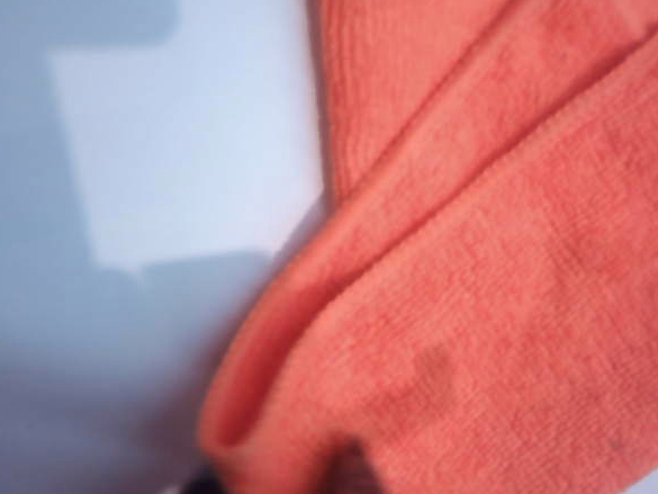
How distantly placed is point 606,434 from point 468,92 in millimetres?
90

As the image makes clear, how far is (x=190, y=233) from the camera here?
0.113m

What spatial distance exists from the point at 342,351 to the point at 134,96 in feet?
0.223

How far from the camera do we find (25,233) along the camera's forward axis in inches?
4.13

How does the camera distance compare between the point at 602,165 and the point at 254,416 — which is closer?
the point at 254,416

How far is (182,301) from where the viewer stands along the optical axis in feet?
0.374

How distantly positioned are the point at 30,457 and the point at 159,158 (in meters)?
0.069

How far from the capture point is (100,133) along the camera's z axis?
0.348 feet

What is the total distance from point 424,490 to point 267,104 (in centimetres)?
9.3

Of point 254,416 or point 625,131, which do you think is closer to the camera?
point 254,416

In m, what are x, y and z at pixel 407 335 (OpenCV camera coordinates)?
(0.017, 0.019, 0.111)

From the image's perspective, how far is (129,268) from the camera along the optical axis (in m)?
0.111

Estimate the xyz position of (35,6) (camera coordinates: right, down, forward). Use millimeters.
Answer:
(-57, -47, 101)

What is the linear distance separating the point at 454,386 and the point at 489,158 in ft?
0.172

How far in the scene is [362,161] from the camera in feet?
0.365

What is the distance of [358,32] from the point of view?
0.358ft

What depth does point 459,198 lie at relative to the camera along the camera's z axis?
113mm

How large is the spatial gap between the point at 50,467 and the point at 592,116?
0.144 meters

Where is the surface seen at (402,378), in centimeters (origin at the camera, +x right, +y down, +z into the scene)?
(1.6, 2.9, 11.2)

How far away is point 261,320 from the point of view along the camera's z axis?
0.106 m
